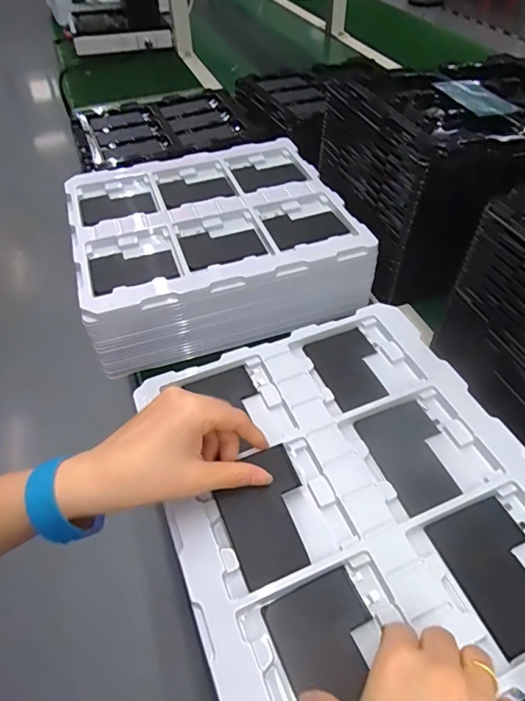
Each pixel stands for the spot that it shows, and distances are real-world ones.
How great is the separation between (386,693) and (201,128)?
741mm

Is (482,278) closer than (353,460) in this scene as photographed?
No

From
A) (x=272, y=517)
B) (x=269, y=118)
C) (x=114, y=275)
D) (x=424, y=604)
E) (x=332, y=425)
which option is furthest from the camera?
(x=269, y=118)

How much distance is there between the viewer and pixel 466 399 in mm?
402

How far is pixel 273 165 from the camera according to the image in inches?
25.08

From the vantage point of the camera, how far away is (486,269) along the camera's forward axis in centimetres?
39.8

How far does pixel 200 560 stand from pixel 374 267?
1.165 ft

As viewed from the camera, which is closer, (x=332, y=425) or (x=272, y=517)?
(x=272, y=517)

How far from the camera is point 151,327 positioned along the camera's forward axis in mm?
474

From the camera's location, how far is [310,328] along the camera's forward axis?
46.5 centimetres

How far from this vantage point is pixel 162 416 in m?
0.32

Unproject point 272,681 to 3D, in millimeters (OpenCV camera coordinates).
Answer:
(6, 201, 279)

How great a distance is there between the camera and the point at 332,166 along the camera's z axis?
59.8 cm

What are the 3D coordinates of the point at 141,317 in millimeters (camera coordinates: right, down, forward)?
(-121, -33, 460)

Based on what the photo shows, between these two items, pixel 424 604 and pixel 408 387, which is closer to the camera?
pixel 424 604

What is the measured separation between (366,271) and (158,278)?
231 mm

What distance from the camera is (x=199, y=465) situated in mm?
321

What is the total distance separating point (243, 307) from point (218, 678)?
0.33 meters

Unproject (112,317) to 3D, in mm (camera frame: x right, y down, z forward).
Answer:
(-147, -32, 449)

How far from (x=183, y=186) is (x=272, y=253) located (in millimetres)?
190

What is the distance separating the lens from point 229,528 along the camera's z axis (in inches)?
13.20

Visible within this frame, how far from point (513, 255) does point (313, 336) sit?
0.616 feet

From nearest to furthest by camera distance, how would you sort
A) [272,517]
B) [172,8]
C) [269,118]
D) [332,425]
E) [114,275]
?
1. [272,517]
2. [332,425]
3. [114,275]
4. [269,118]
5. [172,8]
